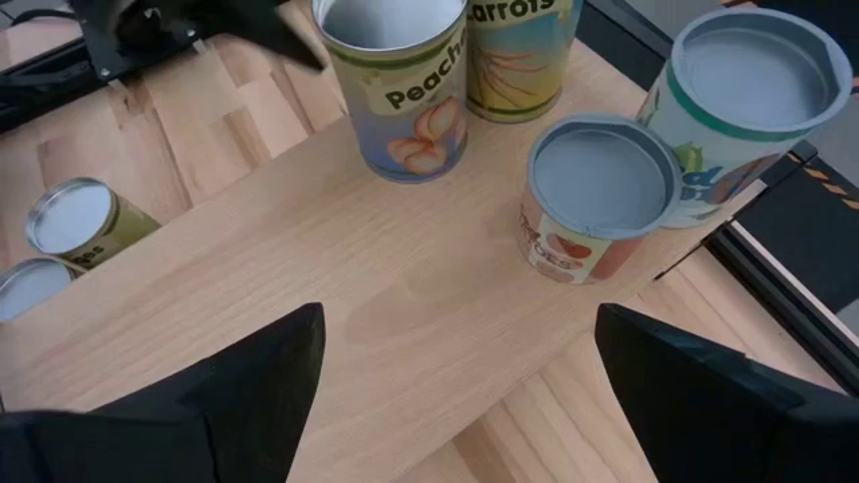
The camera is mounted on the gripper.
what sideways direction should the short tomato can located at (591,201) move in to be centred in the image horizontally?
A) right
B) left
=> B
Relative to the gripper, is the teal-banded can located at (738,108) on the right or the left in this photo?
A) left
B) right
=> B
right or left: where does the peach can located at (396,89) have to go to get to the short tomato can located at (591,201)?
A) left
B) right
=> B
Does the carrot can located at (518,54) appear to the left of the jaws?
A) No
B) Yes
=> A
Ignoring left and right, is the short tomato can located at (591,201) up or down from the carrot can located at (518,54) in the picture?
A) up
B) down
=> B
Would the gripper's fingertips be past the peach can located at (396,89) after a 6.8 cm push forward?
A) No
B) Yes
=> A
